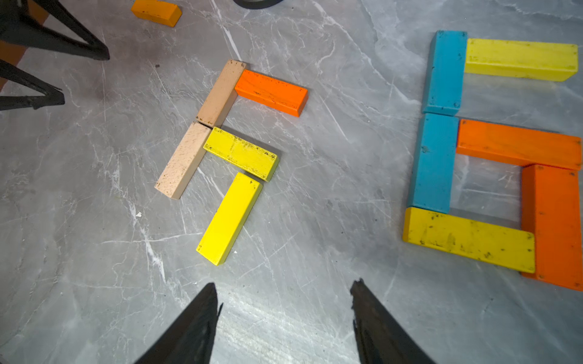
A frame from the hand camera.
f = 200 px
Q1. What planar nudge makes the fingers point straight at the orange block @ <280, 95>, in inches? Return JSON. Positive means left and up.
A1. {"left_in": 0.3, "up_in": 2.4}

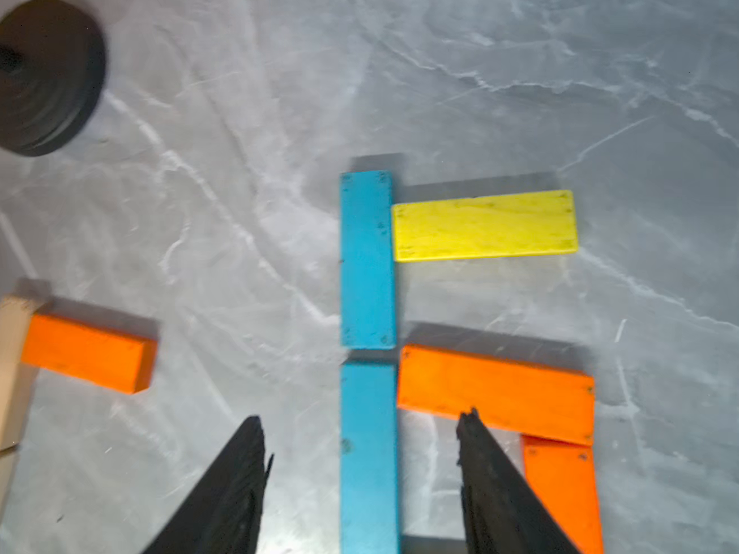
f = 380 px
Q2. What planar nudge makes the fingers point straight at the orange bar @ <561, 477>, in inches? Return JSON. Use signs: + is left and up.
A2. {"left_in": -3.5, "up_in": -3.5}

